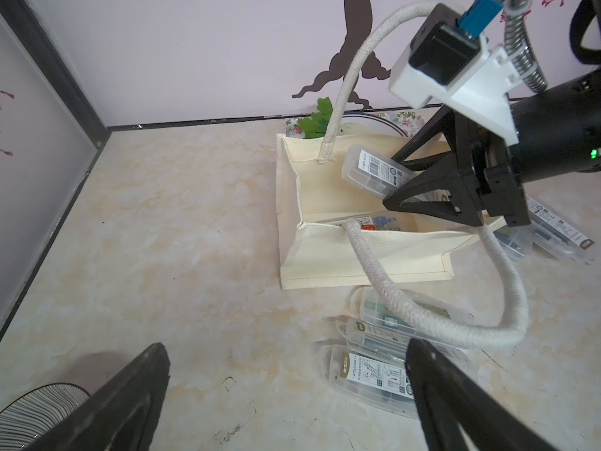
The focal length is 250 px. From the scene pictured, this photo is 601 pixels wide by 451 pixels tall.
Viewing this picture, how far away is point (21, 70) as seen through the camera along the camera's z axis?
1.270 feet

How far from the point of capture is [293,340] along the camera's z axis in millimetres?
310

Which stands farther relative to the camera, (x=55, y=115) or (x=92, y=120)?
(x=92, y=120)

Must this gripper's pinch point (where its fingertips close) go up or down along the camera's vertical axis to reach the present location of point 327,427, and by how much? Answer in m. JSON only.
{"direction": "down", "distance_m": 0.146}

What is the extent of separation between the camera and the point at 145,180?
44.6 cm

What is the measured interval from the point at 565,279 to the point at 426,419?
0.421 metres

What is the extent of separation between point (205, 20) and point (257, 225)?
14.67 inches

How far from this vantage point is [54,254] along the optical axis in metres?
0.357

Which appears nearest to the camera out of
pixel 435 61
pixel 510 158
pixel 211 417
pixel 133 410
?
pixel 133 410

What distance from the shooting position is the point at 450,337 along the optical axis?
0.474 feet

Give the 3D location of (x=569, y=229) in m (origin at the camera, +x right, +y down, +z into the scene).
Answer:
(0.387, 0.004, 0.392)

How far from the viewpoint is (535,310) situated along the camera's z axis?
0.343m

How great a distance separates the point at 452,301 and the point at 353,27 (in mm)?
497

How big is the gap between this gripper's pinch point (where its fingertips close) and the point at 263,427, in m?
0.224

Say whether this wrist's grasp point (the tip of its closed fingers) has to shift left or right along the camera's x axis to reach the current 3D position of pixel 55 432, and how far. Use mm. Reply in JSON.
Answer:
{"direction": "left", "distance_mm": 49}

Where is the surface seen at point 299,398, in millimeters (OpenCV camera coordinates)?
(-3, 174, 279)

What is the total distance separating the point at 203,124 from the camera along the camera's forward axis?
1.857ft

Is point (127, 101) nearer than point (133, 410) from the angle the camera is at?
No

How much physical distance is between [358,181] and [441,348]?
0.211m

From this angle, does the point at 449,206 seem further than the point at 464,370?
No

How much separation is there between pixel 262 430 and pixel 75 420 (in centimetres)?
25.4

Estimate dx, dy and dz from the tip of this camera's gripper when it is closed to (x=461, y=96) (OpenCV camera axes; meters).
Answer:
(0.112, -0.127, 0.074)

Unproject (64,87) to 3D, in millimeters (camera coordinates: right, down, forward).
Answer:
(-461, -251, 449)

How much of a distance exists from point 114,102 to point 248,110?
291 millimetres

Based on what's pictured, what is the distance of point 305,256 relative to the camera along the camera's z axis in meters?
0.287

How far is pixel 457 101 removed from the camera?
17.2 cm

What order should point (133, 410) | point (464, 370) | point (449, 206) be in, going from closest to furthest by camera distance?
point (133, 410)
point (449, 206)
point (464, 370)
